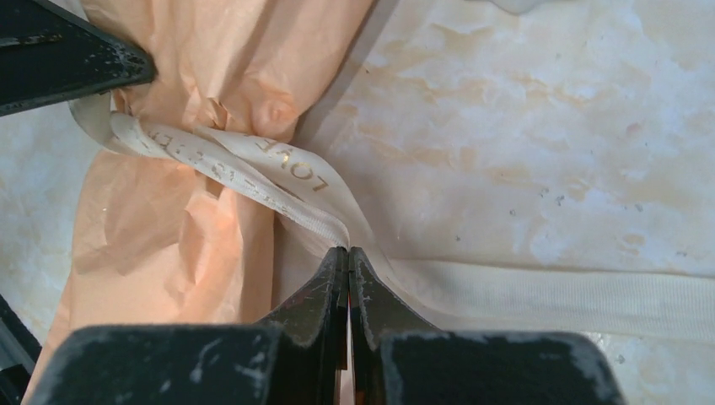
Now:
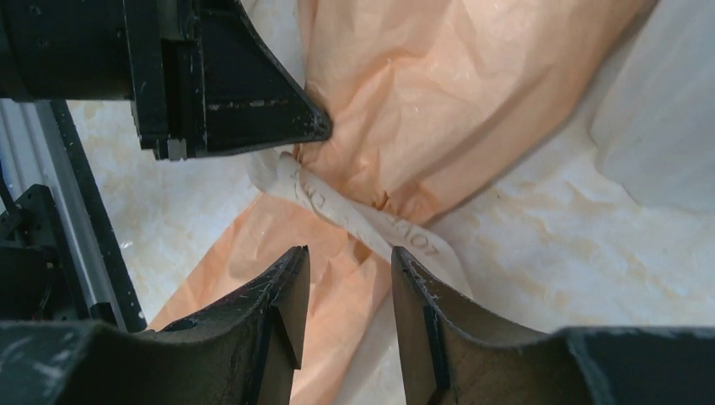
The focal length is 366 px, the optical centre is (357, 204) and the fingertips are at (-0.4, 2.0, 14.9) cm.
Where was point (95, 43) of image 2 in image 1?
out of view
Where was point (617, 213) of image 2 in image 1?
[496, 35]
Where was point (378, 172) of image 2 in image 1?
[197, 80]
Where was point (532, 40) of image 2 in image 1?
out of view
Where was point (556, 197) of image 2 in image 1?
[428, 45]
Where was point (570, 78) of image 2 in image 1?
out of view
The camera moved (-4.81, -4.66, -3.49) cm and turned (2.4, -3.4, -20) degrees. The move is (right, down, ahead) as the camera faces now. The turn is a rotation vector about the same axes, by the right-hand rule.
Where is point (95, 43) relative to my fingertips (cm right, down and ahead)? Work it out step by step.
In image 1: out of view, so can't triangulate
Depth: about 13.0 cm
Right of the camera: about -9.5 cm
Down from the camera: about -5.8 cm
Offset = (right, down, depth) - fingertips = (-9.5, -5.8, 13.0) - (-0.4, 2.0, 14.9) = (-9.1, -7.8, -1.9) cm
If I closed now, would that point be between the fingertips? no
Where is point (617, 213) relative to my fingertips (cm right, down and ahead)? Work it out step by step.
In image 1: (496, 35)
Lens distortion: small
Corrected for the turn = (496, 35) rotated by (-2.4, 3.4, 20) degrees = (567, 110)
Parallax in y = 110 - 213 = -103 px
Pixels from centre = 110 - 204 = -94 px
Depth = (focal length * move down - pixels from centre * move ahead) / parallax = (366 * (-4.66) - (-94) * (-3.49)) / (-103) = (-1705.56 - 328.06) / (-103) = -2033.62 / (-103) = 19.7 cm
Right of the camera: about 14.2 cm
Down from the camera: about 0.5 cm
Offset = (right, down, depth) - fingertips = (14.2, 0.5, 19.7) - (-0.4, 2.0, 14.9) = (14.6, -1.5, 4.8) cm
If I closed now, would that point be between the fingertips? no
